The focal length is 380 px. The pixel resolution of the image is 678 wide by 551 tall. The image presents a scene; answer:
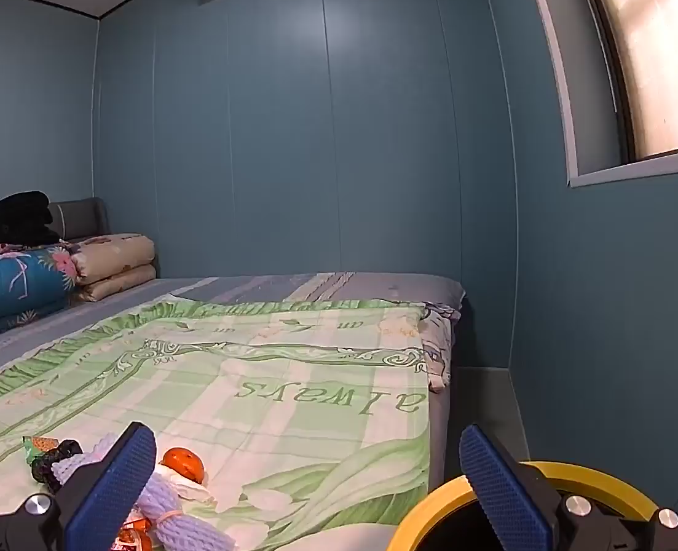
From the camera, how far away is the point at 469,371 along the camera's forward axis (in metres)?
1.75

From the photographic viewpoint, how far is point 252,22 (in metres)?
1.81

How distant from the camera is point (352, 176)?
1818 mm

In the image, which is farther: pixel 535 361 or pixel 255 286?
pixel 255 286

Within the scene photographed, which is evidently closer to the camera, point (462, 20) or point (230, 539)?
point (230, 539)

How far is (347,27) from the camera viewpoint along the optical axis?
167.7cm

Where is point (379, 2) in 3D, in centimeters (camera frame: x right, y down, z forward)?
(24.1, -144.0, 160.1)

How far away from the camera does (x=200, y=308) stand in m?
1.23

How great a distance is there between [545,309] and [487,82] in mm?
1116

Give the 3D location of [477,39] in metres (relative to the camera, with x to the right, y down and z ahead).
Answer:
(0.693, -1.175, 1.507)

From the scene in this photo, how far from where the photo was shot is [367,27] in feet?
5.41

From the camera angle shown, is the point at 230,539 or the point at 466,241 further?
the point at 466,241

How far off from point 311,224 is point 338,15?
3.840 feet

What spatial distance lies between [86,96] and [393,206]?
2429 millimetres

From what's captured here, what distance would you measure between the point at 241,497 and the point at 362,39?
1980 mm

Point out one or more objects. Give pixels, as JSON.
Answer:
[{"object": "foam net", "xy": [187, 535]}]

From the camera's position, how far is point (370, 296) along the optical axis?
1363 mm

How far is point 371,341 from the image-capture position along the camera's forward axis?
874mm
